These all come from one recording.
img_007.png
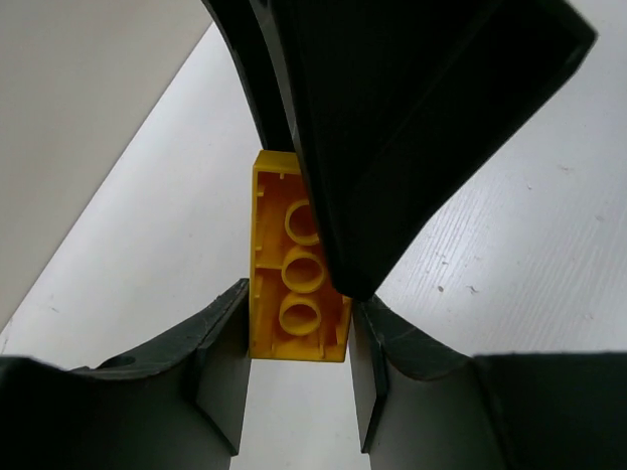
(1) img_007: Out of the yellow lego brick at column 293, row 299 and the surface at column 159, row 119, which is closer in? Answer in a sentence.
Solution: That would be the yellow lego brick at column 293, row 299.
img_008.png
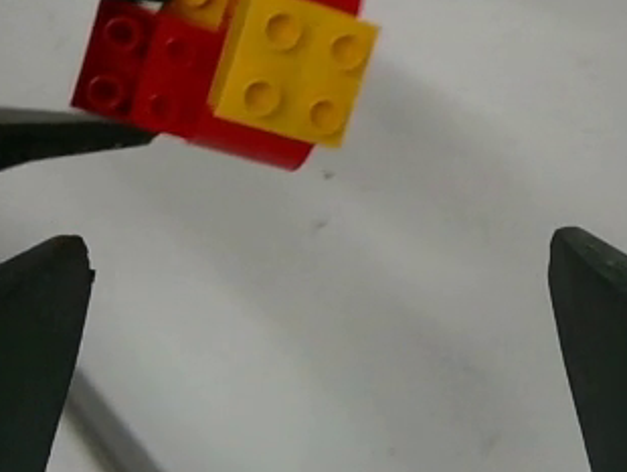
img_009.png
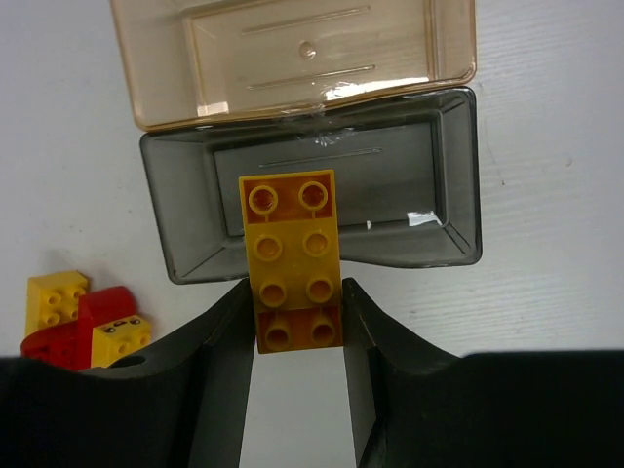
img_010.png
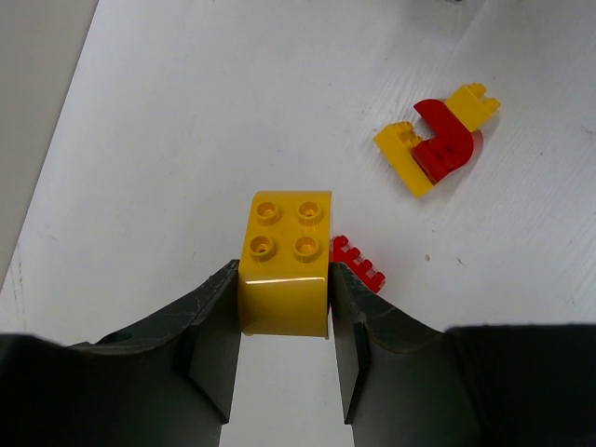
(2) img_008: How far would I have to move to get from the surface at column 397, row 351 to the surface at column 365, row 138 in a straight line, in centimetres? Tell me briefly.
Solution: Around 10.9 centimeters.
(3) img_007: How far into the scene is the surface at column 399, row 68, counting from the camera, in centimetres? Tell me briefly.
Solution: Looks like 8.2 centimeters.
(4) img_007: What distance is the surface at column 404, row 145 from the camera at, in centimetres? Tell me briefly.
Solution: Somewhere near 9.0 centimeters.
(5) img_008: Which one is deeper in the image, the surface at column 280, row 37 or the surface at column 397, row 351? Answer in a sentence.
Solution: The surface at column 397, row 351 is the farther one.
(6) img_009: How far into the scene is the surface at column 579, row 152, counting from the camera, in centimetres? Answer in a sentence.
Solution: It's roughly 22.1 centimeters from the lens.
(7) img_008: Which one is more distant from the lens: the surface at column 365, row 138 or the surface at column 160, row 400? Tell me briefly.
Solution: Farther: the surface at column 160, row 400
